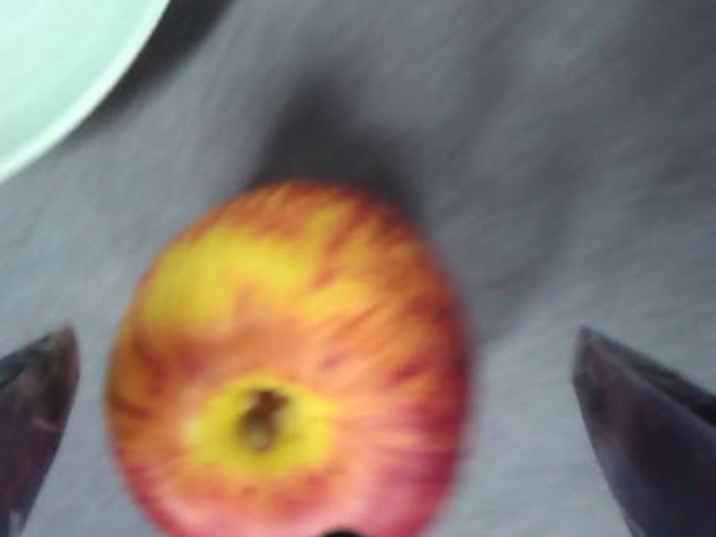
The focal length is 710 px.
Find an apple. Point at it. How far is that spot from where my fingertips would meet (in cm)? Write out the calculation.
Where the fingertips would meet: pixel (329, 347), depth ≈ 13.4 cm
Apple: pixel (288, 385), depth ≈ 11.9 cm
Forward = object depth - fingertip depth = 11.9 - 13.4 = -1.5 cm
Right of the fingertips ≈ -0.7 cm
Down from the fingertips ≈ 0.3 cm
Straight-line distance = √(forward² + right² + down²) = √((-1.5)² + (-0.7)² + 0.3²) = 1.7 cm
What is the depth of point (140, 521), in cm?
20.3
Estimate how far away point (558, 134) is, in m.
0.172
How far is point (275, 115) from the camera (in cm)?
17.5
